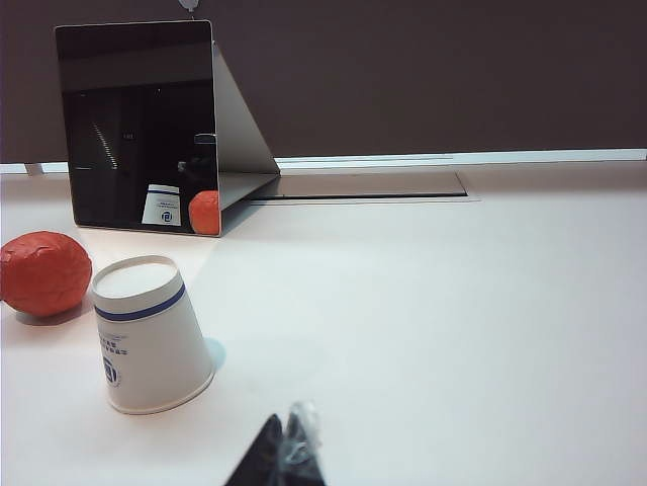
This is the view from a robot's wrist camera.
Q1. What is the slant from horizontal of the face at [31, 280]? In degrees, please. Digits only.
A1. 75

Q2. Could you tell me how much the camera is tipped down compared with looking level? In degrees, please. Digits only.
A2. 28

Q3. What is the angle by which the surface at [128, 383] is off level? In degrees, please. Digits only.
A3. 85

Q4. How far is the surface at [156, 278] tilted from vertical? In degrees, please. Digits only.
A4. 86

